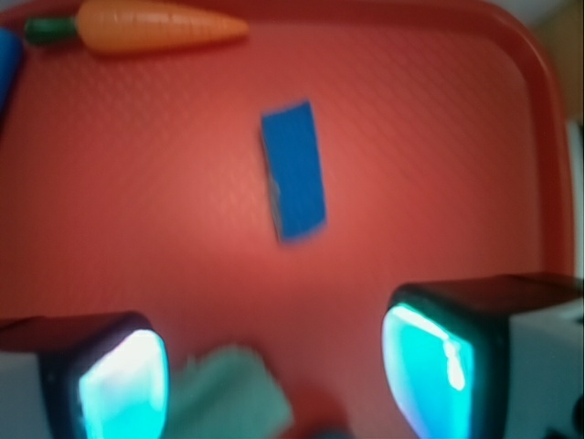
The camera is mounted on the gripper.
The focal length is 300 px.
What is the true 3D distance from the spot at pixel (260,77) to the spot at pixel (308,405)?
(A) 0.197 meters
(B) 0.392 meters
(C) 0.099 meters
(A)
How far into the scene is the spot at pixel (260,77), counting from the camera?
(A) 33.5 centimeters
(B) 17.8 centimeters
(B)
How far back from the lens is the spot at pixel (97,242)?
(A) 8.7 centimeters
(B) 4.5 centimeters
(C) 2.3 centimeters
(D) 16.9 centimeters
(D)
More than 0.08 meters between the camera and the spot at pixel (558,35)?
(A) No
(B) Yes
(B)
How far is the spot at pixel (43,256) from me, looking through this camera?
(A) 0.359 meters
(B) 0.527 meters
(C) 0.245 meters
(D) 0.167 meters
(D)
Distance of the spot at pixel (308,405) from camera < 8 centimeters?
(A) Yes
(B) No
(B)
